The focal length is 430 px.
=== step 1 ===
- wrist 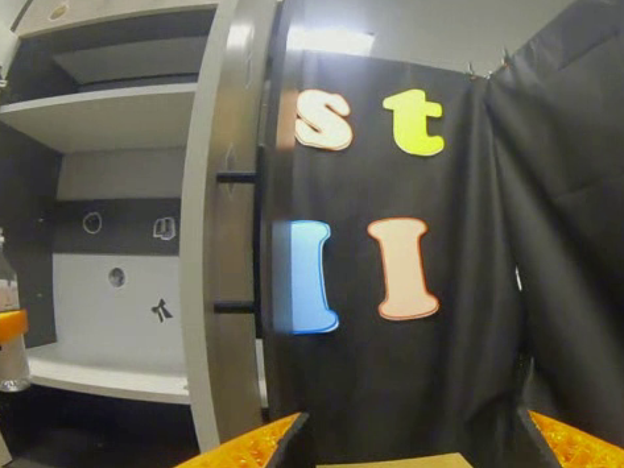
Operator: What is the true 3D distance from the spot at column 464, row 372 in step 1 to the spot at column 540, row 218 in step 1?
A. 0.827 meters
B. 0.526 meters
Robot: B
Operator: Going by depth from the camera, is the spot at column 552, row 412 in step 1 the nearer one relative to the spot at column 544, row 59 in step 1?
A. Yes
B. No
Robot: A
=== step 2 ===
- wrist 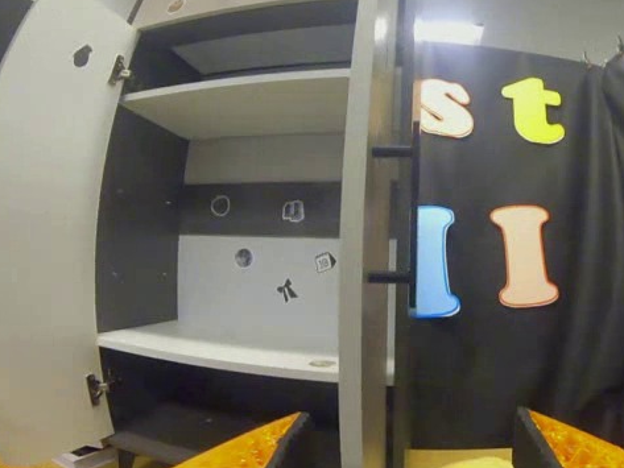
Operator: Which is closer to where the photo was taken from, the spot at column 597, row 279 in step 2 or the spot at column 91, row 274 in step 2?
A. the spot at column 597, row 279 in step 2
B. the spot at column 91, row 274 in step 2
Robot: B
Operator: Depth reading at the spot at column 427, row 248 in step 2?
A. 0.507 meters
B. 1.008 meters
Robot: B
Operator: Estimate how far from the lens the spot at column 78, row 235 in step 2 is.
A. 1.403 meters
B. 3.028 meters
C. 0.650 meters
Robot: C
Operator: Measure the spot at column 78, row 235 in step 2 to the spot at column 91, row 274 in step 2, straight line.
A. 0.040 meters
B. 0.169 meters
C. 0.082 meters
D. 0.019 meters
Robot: C
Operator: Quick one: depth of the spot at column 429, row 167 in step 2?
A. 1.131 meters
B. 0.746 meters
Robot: A
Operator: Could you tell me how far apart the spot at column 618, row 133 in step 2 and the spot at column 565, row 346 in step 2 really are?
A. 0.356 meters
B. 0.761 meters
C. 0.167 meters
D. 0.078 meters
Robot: B
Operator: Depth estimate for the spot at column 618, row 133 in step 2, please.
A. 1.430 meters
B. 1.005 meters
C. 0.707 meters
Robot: B
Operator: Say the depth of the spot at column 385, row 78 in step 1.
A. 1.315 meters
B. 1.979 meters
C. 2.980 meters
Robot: A
